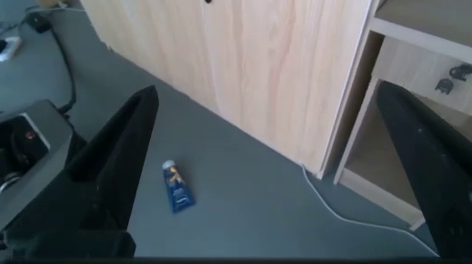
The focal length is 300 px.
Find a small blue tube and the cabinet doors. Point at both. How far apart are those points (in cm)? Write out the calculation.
Small blue tube: pixel (178, 189), depth ≈ 105.6 cm
Cabinet doors: pixel (247, 37), depth ≈ 79.2 cm
Gap across the image ≈ 52.8 cm
Depth gap = 105.6 - 79.2 = 26.4 cm
Total distance = √(gap across the image² + depth gap²) = √(52.8² + 26.4²) = 59.0 cm
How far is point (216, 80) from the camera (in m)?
1.03
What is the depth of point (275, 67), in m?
0.81
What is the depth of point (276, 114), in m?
0.95
